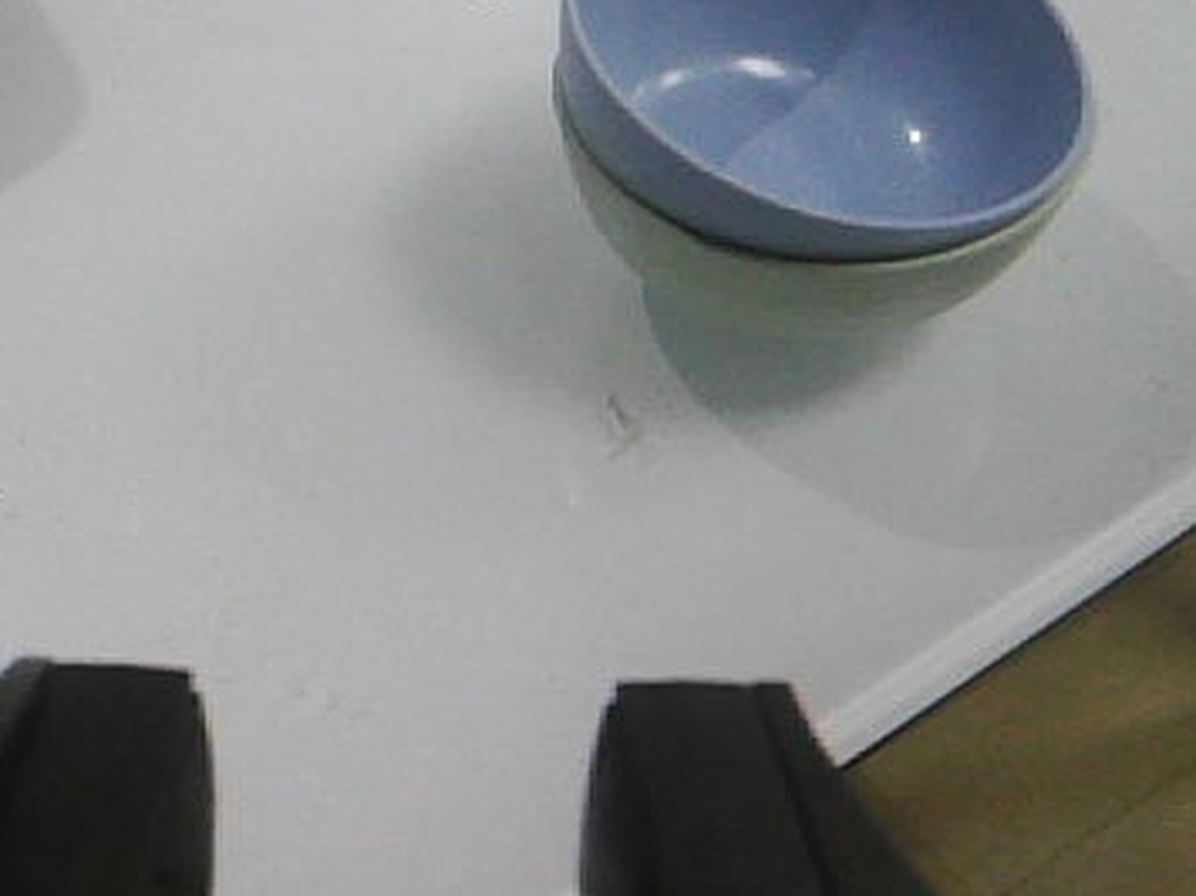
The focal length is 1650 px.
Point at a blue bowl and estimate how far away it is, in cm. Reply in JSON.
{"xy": [800, 58], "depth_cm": 46.9}
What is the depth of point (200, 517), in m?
0.416
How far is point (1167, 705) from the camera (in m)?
1.229
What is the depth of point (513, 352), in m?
0.444
